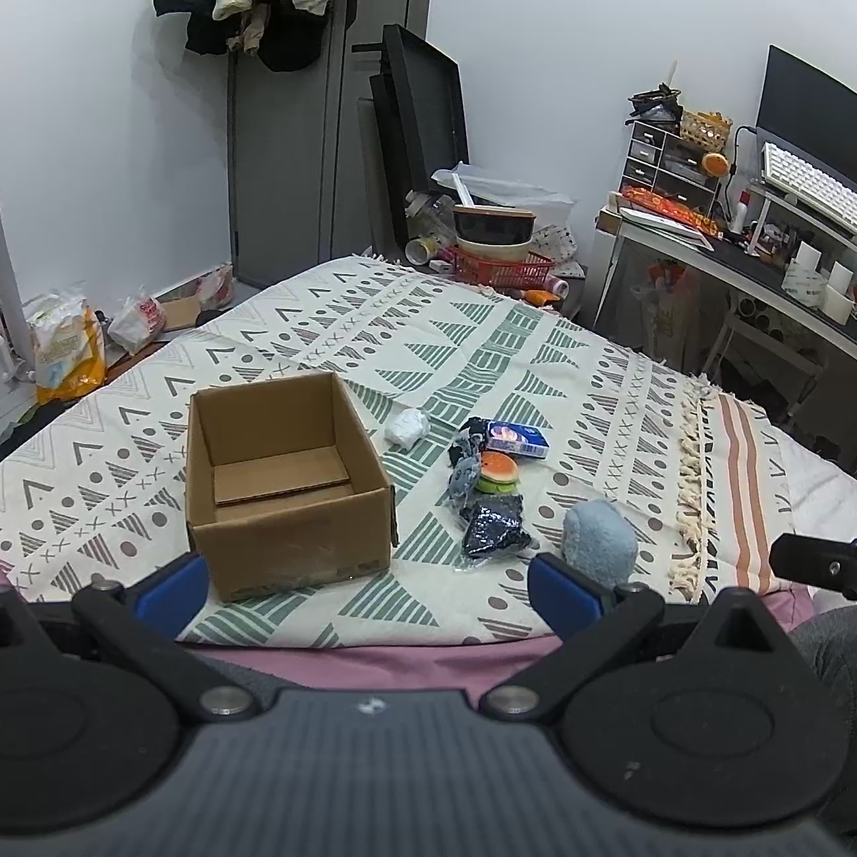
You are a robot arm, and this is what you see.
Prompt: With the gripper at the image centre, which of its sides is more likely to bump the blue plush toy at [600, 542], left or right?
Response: Right

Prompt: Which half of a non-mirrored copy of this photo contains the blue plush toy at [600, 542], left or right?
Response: Right

